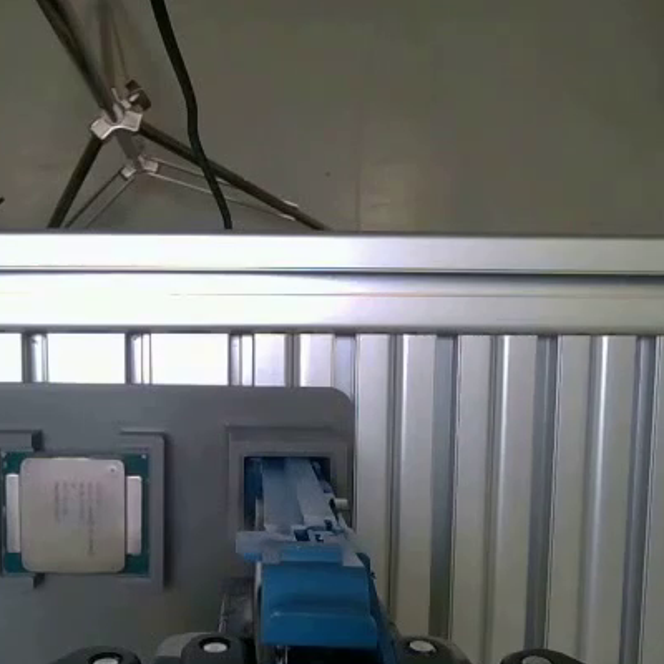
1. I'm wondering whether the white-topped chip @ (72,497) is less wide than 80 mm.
Yes.
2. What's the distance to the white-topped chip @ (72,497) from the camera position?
23.5 cm.
